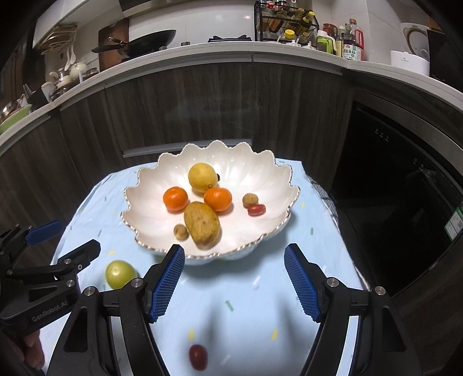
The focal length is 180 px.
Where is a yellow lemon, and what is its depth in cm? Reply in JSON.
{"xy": [202, 177], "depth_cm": 31.1}
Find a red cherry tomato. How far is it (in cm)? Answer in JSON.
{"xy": [256, 210], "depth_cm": 29.2}
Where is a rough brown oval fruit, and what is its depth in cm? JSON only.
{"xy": [202, 224], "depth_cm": 24.5}
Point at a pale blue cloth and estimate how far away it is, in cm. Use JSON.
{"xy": [249, 315], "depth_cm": 18.0}
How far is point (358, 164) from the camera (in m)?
0.56
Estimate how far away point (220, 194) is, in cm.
28.5
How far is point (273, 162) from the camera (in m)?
0.33
